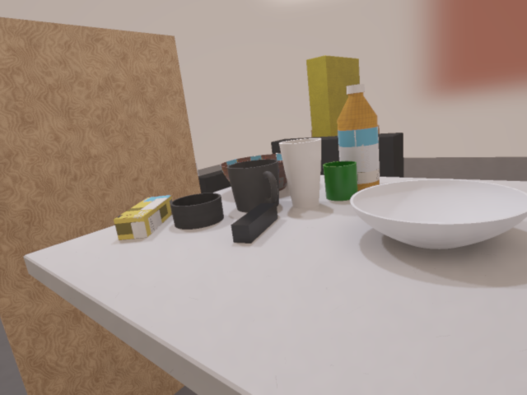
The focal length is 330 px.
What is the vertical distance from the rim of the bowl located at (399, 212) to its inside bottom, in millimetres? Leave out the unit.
42
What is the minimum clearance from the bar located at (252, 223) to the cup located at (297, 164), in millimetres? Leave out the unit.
50
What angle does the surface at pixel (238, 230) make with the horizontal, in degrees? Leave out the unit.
90
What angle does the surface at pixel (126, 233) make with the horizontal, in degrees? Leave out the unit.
90
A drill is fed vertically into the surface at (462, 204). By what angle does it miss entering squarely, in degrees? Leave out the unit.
39
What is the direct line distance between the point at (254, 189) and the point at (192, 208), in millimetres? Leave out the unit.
103
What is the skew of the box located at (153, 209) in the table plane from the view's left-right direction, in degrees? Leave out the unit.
87
